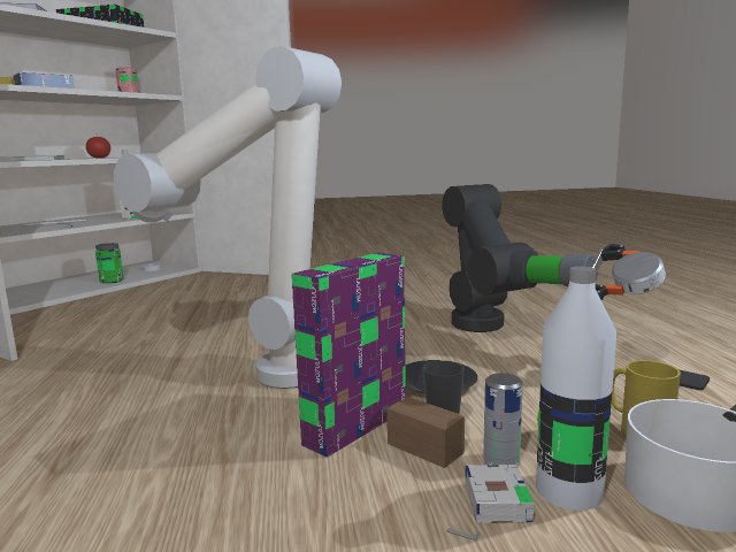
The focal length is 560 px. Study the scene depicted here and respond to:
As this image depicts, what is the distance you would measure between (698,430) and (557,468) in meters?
0.252

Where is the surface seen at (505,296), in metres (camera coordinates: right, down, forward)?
(0.355, 0.052, 1.445)

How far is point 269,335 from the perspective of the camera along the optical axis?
111.1 centimetres

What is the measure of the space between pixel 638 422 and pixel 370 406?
406 mm

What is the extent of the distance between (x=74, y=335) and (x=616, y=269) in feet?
4.355

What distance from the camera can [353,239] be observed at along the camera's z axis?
289.8cm

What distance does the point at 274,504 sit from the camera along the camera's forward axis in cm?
75.5

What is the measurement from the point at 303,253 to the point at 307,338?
28.2 cm

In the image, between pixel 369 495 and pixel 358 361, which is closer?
pixel 369 495

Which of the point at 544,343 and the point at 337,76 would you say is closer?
the point at 544,343

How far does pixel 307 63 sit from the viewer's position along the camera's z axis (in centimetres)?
95.9

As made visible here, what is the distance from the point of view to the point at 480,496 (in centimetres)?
71.3

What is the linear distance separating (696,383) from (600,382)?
52.1 centimetres

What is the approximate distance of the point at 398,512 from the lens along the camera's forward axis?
731 millimetres

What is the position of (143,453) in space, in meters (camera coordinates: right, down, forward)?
(-0.357, 0.283, 0.890)

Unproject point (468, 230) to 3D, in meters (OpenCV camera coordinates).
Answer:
(0.241, -0.109, 1.338)

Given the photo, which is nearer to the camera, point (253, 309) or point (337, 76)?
point (337, 76)

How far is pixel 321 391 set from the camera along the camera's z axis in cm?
84.3

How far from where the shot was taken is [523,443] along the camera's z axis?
2.925 ft

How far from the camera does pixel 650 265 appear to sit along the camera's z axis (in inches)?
39.30

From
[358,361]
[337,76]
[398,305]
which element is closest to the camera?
[358,361]

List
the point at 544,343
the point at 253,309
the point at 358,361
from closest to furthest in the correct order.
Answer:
the point at 544,343 → the point at 358,361 → the point at 253,309

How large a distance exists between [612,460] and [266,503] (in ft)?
1.674
